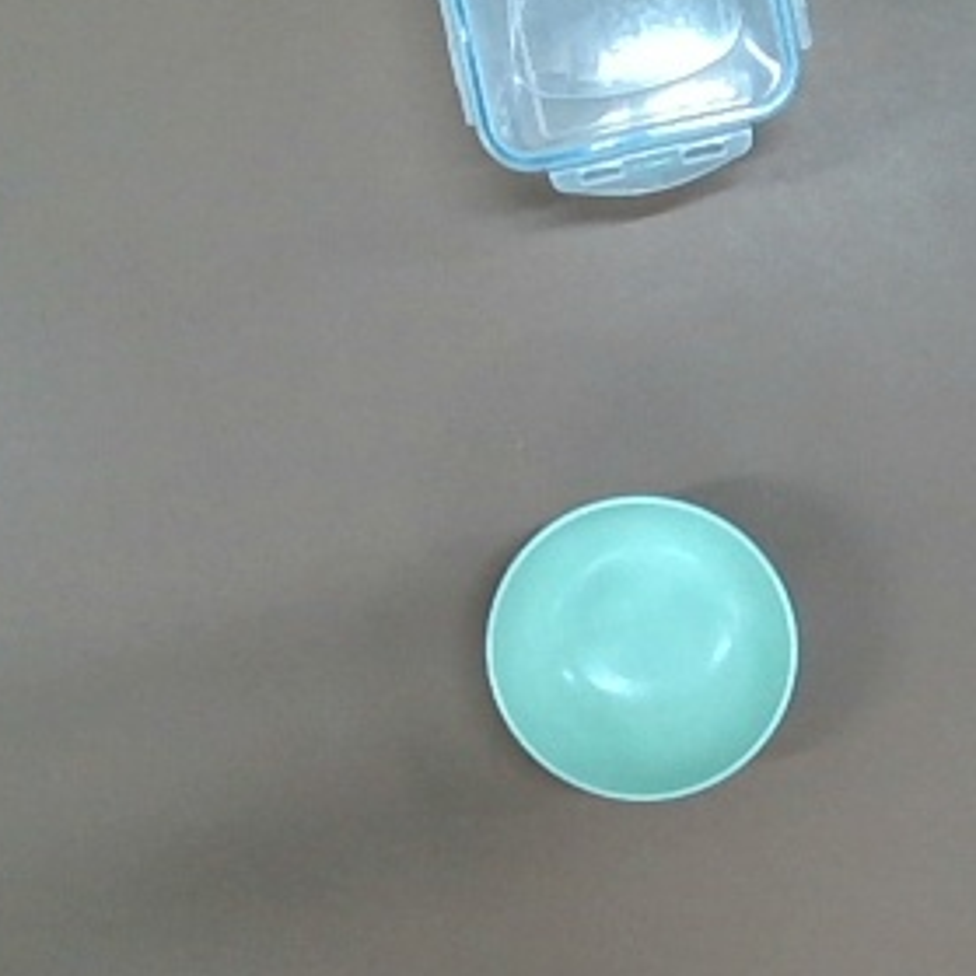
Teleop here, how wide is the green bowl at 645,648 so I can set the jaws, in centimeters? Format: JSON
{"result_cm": 13.8}
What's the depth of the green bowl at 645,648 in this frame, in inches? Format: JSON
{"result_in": 24.0}
